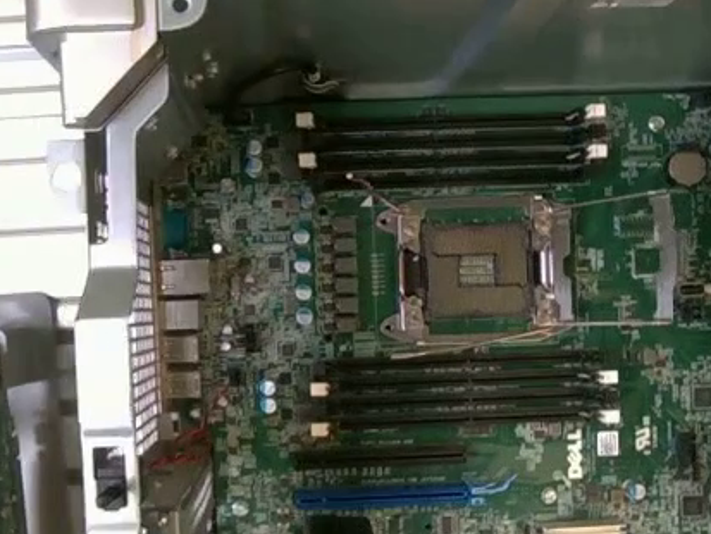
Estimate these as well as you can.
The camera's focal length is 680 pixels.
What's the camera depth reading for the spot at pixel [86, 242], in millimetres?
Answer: 218
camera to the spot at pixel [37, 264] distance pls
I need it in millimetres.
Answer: 365
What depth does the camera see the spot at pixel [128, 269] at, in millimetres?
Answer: 217
